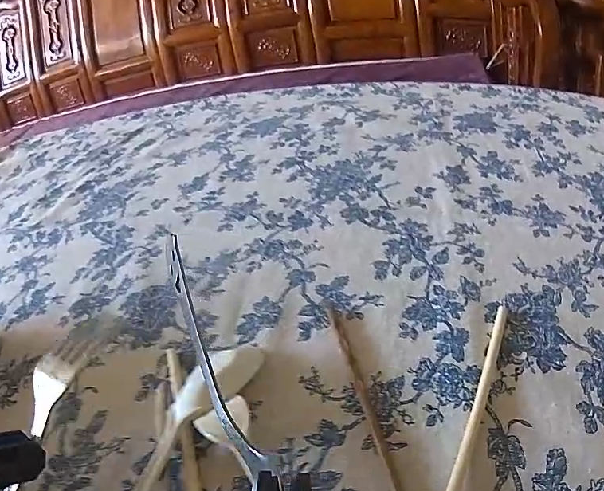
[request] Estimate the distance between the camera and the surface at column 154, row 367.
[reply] 10.3 inches.
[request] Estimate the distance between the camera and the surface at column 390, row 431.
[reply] 8.1 inches.
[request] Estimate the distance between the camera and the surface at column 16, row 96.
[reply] 58.8 inches.
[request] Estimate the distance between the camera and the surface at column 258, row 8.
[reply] 48.1 inches.
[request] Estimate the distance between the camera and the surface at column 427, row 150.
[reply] 17.4 inches.
